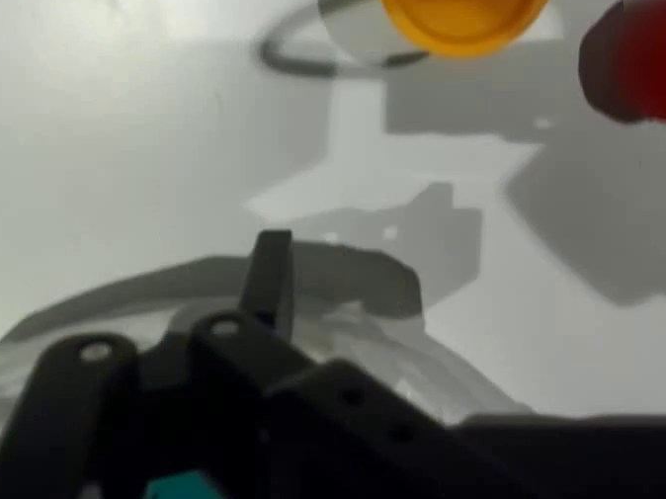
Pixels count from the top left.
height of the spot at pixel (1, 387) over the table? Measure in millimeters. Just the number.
58

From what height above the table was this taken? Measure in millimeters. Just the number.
266

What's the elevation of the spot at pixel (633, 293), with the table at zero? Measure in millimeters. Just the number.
0

